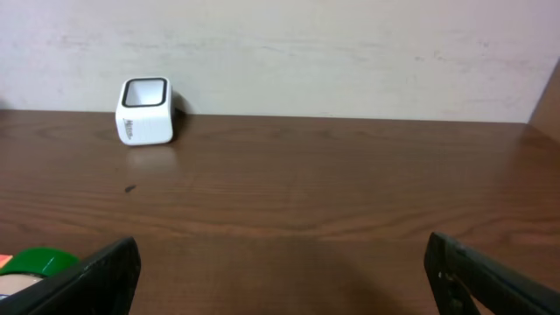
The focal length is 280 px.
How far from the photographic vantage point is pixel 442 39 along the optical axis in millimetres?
534

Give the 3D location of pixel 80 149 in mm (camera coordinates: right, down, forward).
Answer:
(-335, -12, 478)

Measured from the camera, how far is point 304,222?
34.0 centimetres

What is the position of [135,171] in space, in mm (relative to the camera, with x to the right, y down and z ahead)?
(-215, 23, 427)

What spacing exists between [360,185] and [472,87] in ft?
1.246

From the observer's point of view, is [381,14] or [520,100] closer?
[381,14]

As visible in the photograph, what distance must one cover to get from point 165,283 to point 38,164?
331 millimetres

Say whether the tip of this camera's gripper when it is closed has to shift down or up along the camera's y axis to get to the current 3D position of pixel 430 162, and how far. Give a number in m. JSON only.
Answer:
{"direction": "up", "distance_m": 0.025}

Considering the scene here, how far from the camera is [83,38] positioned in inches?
21.36

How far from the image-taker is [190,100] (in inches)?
23.75

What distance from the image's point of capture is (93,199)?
1.206 ft

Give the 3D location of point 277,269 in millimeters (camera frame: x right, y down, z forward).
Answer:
(0, 113, 283)

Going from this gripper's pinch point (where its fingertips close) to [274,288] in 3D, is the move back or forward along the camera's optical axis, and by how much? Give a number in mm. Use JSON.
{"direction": "forward", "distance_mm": 171}

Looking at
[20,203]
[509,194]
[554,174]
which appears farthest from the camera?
[554,174]

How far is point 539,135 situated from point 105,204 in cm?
78.0

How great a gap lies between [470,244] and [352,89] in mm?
365

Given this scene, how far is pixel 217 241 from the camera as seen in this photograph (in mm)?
314

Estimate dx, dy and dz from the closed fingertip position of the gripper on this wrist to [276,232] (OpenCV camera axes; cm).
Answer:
(-0.1, 5.3, 23.2)

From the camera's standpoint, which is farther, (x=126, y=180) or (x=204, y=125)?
(x=204, y=125)

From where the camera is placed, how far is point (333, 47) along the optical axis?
21.44 inches

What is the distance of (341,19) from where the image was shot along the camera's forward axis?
52.0 cm

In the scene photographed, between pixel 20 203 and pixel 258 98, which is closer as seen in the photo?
pixel 20 203

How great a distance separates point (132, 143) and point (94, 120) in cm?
16.6

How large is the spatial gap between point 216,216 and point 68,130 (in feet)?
1.301

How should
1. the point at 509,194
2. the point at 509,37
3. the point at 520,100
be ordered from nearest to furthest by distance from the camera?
the point at 509,194 → the point at 509,37 → the point at 520,100

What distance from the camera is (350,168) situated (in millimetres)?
443

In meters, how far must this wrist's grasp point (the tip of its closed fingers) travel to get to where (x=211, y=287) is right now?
0.202
